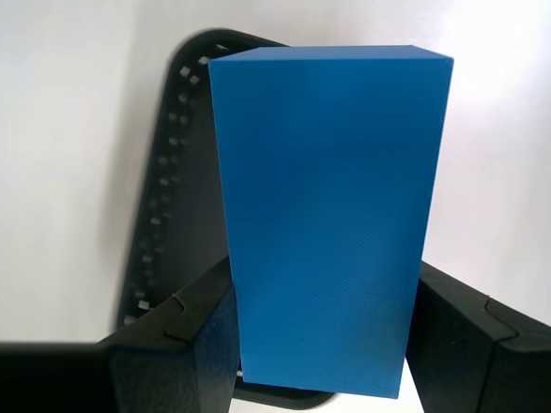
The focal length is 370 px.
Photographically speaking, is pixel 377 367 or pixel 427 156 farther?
pixel 377 367

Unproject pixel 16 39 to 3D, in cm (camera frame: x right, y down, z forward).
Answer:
(-16.7, -10.7, 23.6)

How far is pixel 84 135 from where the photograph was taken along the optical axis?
24.6 centimetres

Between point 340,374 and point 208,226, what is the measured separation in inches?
6.89

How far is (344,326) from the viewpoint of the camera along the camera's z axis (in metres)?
0.086

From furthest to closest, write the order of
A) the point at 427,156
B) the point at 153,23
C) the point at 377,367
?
the point at 153,23 > the point at 377,367 > the point at 427,156

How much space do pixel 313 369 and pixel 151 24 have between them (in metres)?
0.232

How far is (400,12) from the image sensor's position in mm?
237

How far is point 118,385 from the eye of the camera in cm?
3.6

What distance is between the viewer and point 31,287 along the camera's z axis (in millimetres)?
256

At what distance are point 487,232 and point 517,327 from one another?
229 millimetres

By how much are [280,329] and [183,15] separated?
22.1 cm

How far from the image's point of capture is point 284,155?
70 millimetres

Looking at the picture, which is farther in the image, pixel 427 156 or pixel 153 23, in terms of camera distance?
pixel 153 23

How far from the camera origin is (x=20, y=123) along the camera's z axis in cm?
24.3

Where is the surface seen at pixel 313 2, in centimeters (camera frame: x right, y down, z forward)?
(2.5, -13.3, 23.5)

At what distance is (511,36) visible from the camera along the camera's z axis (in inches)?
9.47

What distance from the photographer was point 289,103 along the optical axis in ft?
0.216

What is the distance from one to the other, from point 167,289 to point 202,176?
3.22 inches

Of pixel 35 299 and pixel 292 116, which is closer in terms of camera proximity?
pixel 292 116

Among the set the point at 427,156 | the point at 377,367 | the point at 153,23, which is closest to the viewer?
the point at 427,156

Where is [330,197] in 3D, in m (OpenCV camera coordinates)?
(0.011, -0.002, 0.073)
